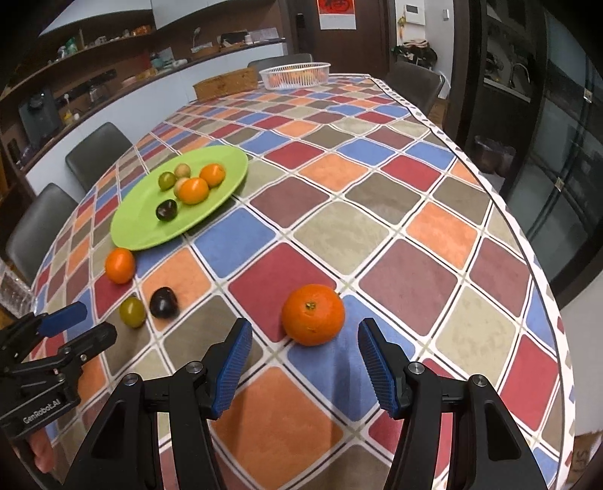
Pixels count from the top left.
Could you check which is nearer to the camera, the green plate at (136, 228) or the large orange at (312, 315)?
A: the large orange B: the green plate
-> A: the large orange
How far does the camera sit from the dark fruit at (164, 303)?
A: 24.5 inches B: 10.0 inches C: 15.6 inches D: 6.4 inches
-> D: 6.4 inches
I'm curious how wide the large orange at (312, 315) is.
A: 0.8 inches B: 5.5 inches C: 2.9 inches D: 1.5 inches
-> D: 1.5 inches
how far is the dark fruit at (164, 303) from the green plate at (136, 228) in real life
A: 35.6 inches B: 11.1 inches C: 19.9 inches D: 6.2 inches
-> D: 6.2 inches
